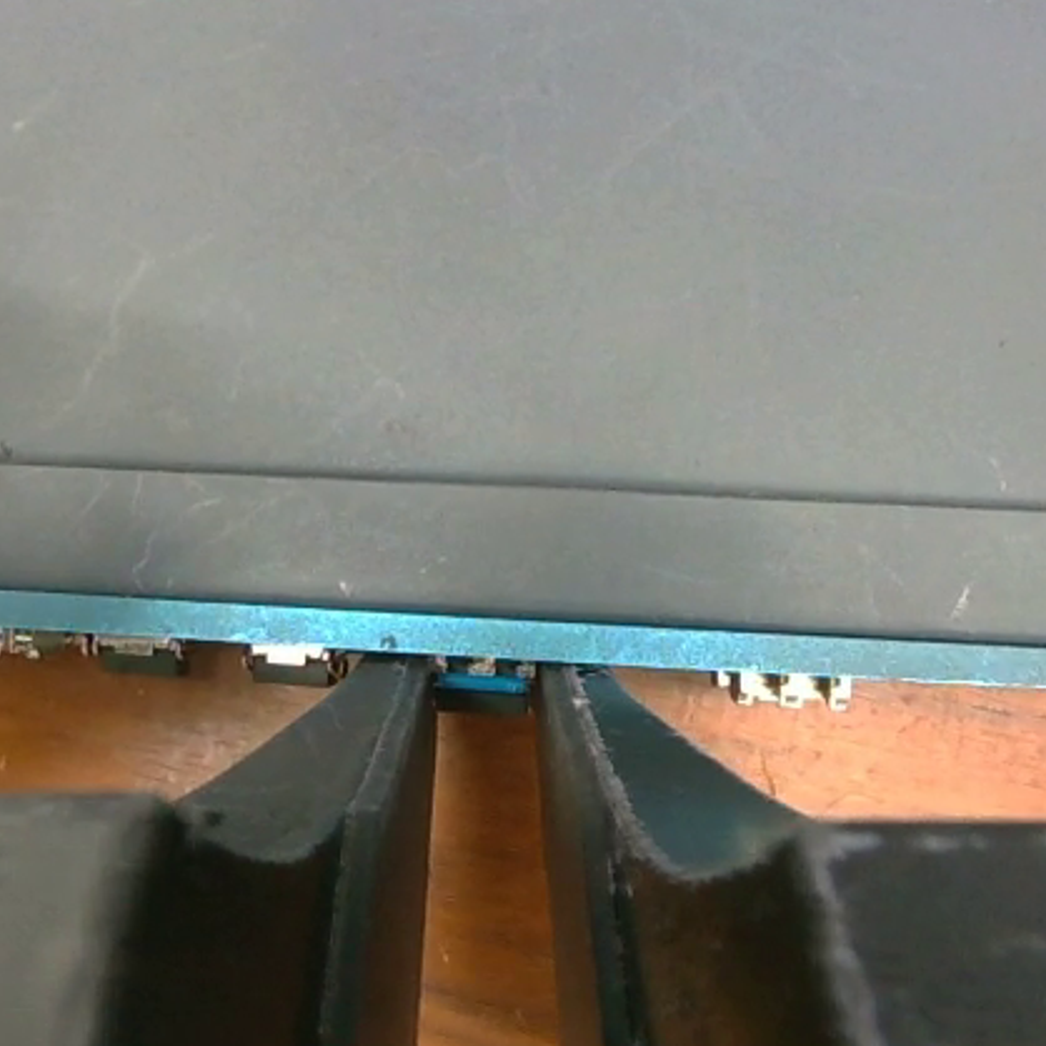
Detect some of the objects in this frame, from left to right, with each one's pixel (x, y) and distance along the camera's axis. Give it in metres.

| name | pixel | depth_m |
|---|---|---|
| black plastic part | [166, 661] | 0.143 |
| black plastic part | [326, 671] | 0.139 |

